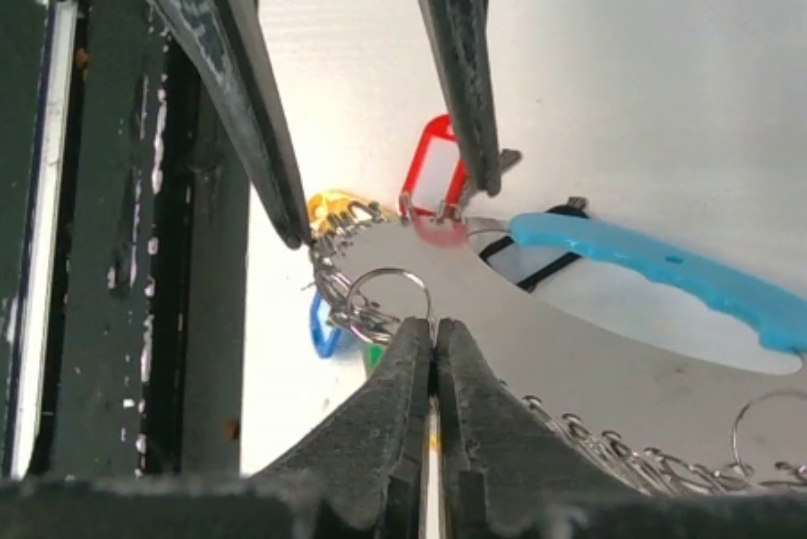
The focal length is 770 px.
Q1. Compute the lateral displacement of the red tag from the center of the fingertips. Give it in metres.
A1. 0.001 metres to the right

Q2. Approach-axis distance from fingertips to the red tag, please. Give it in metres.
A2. 0.137 metres

